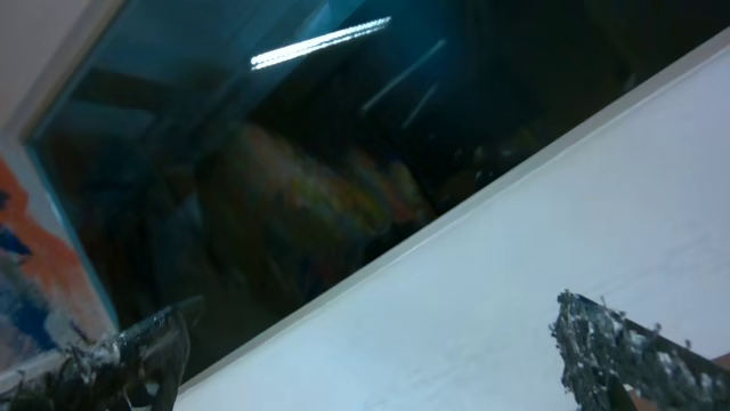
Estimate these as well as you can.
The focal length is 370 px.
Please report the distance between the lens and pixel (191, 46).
Around 83.1 cm
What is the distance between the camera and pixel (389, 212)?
Around 74.1 cm
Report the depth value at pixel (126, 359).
Around 7.2 cm
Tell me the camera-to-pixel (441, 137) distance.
Around 69.2 cm
